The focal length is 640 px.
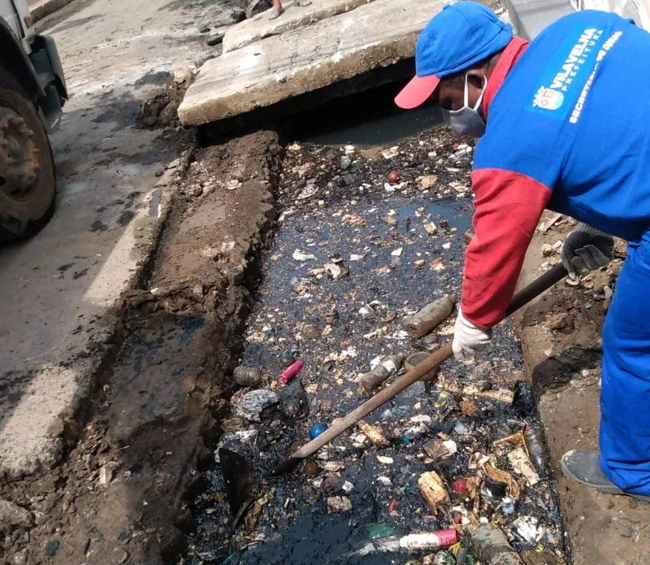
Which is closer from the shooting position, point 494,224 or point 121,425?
point 494,224

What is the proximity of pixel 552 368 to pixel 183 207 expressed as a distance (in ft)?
9.37

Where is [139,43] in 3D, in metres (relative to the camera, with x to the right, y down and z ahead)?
(-2.34, -3.02, 7.95)

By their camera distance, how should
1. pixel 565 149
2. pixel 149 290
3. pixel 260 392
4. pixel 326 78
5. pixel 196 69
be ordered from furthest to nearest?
pixel 196 69 → pixel 326 78 → pixel 149 290 → pixel 260 392 → pixel 565 149

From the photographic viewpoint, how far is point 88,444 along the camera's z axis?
9.52 ft

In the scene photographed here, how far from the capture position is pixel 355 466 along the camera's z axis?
2751 millimetres

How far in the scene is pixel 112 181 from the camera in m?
4.95

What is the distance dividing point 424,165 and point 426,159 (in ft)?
0.25

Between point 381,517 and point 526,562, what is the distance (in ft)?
1.86

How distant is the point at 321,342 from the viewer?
3387mm

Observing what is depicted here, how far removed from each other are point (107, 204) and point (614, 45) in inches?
150

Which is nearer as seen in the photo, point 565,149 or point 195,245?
point 565,149

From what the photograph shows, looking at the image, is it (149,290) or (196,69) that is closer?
(149,290)

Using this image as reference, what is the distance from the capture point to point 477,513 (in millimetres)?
2450

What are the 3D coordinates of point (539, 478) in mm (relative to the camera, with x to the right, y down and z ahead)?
(851, 775, 2535)

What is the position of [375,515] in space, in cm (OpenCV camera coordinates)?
(20, 93, 256)

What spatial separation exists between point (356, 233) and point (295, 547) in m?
2.13

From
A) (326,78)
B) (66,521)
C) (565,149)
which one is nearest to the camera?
(565,149)

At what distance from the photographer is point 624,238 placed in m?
1.82

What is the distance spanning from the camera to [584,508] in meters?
2.26

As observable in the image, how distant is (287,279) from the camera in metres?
3.91

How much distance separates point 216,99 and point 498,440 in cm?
358

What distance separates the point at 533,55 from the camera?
1692 mm
